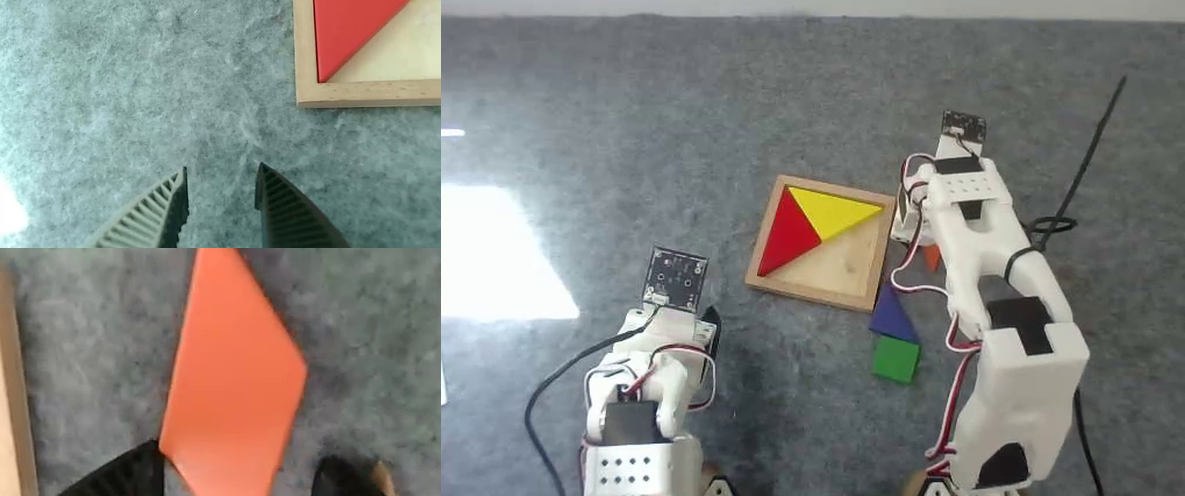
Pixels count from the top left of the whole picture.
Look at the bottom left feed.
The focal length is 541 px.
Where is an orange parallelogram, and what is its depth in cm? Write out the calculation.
Position in the image: (232, 384)
Endpoints: (173, 375), (300, 400)
Span in pixels = √((300 - 173)² + (400 - 375)²) = 129 px
Actual span ≈ 2.6 cm
Depth = focal length · actual span / span in pixels = 541 · 2.6 / 129 = 10.9 cm
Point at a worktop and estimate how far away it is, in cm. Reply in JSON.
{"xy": [427, 327], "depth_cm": 10.8}
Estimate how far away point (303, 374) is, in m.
0.10
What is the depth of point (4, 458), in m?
0.11
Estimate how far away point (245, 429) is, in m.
0.11
